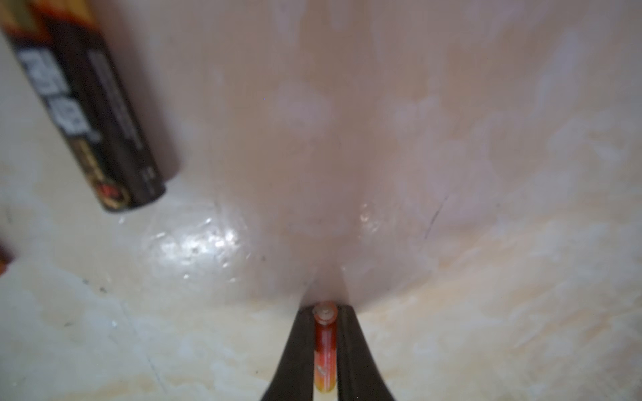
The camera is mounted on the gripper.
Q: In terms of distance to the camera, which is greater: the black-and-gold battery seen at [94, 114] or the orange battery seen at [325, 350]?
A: Probably the orange battery.
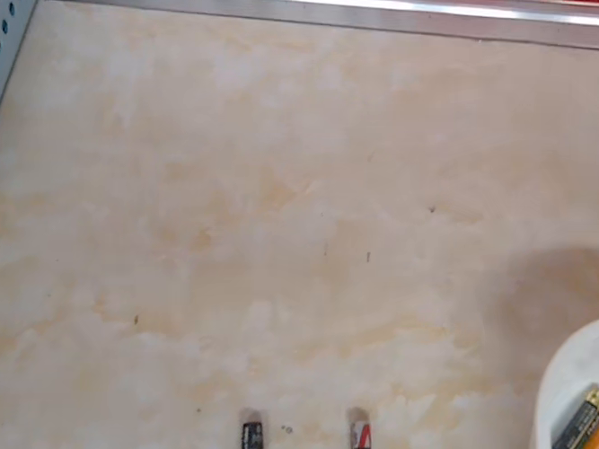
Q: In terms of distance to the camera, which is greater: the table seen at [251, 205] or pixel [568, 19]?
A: Probably pixel [568, 19].
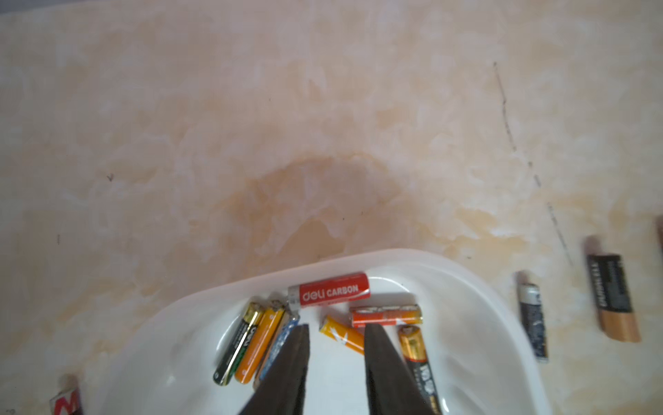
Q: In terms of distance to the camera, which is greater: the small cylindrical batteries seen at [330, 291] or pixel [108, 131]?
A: Probably pixel [108, 131].
